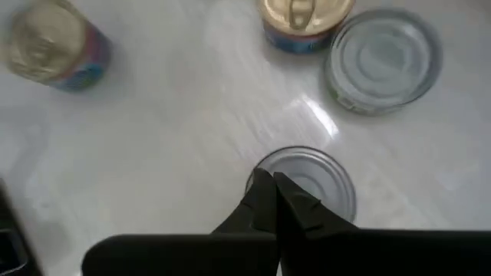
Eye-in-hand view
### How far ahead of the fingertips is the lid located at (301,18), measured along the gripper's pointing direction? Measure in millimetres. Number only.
132

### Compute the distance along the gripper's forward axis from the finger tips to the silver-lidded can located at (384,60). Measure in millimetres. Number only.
115

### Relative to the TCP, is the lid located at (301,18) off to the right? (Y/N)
Y

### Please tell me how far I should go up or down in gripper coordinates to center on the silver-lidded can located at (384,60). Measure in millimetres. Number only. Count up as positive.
45

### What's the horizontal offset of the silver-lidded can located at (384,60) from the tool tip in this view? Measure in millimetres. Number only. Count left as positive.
-99

